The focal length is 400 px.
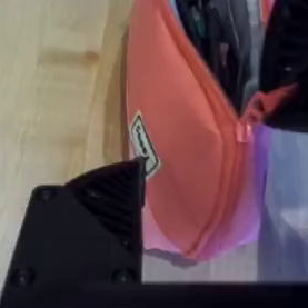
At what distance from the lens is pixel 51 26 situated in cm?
32.4

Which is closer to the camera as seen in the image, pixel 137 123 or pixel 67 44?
pixel 137 123

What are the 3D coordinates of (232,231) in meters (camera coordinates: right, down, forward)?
(0.042, 0.041, 0.216)

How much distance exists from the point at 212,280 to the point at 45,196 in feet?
0.502

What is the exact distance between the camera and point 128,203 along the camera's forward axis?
14.7cm

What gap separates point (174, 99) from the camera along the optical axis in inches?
8.42

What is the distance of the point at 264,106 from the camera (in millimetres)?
171

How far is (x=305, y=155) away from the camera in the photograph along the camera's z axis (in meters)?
0.312

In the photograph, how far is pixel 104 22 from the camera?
0.334 meters

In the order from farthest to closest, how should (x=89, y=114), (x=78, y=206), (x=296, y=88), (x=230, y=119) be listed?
(x=89, y=114) > (x=230, y=119) > (x=296, y=88) > (x=78, y=206)

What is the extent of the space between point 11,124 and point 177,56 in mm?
137

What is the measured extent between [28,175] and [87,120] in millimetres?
57

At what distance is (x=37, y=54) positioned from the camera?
310 mm

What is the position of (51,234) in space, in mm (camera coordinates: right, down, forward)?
(-32, 26, 128)

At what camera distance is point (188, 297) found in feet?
0.327

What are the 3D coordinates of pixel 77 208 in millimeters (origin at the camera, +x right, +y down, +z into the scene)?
(-26, 19, 138)

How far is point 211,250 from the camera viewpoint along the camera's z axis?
0.741ft

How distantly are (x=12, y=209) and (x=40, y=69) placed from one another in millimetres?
110

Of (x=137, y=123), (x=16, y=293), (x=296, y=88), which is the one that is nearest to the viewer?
(x=16, y=293)

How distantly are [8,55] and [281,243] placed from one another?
0.793ft

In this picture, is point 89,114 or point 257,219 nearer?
point 257,219

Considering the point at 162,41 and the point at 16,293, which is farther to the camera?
the point at 162,41

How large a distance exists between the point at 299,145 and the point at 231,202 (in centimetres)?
14.1
